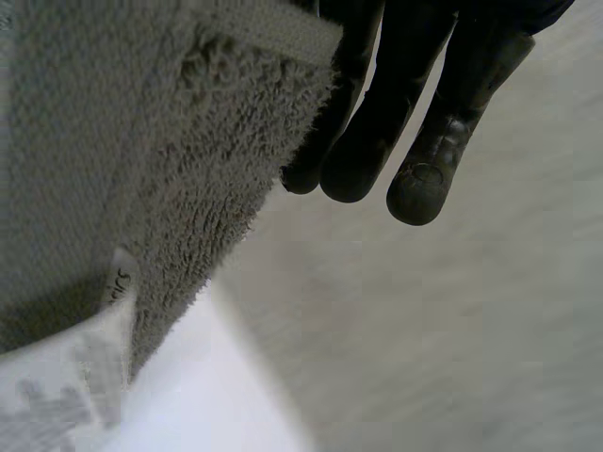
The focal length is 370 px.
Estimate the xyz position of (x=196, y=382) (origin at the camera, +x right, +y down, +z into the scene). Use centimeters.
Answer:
(-12.4, 19.4, 44.9)

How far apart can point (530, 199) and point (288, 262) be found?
1.190 ft

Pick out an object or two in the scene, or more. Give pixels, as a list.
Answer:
- white tag [66,386]

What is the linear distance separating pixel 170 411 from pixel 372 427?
1.175 ft

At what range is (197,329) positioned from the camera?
1.672 ft

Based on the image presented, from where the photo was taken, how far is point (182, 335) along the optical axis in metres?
0.477

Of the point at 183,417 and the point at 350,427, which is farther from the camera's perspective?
the point at 350,427

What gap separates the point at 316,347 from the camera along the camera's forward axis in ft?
2.015

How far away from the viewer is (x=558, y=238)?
49.9 centimetres

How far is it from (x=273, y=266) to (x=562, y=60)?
49.5cm

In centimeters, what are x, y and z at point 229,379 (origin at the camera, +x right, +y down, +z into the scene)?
(-9.4, 21.4, 50.4)

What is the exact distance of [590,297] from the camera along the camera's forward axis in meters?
0.497

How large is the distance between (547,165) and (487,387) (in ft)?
1.086

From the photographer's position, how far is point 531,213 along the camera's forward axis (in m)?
0.504

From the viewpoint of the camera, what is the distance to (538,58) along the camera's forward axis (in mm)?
478

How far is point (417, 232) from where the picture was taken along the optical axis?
1.801ft
